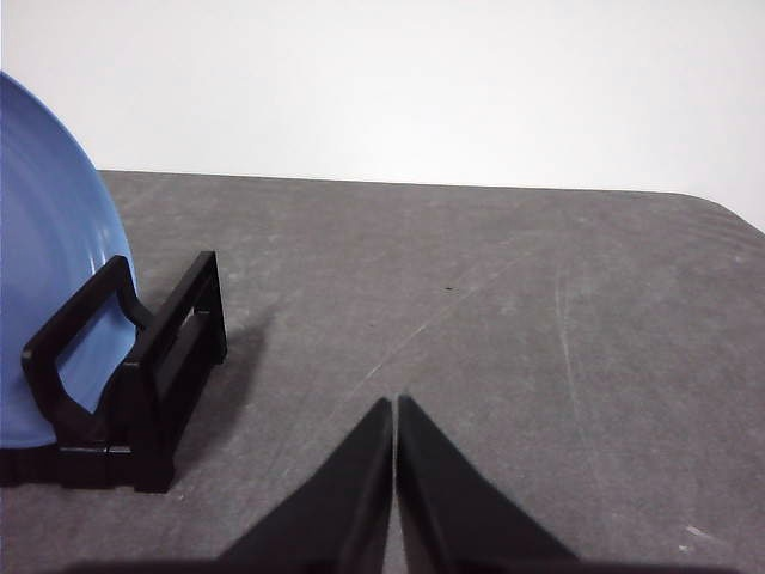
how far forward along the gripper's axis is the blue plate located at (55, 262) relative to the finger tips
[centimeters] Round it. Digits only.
21
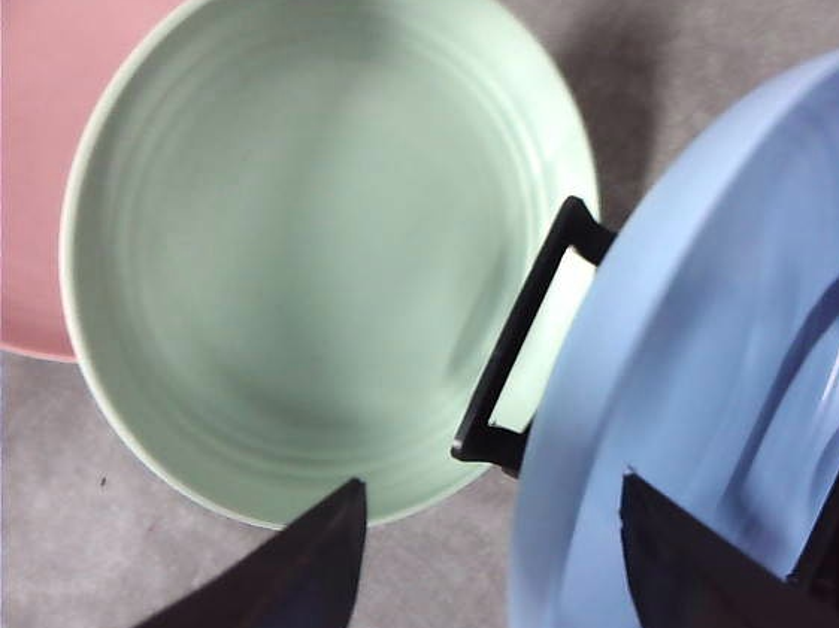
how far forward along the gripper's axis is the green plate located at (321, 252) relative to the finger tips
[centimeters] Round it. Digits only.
14
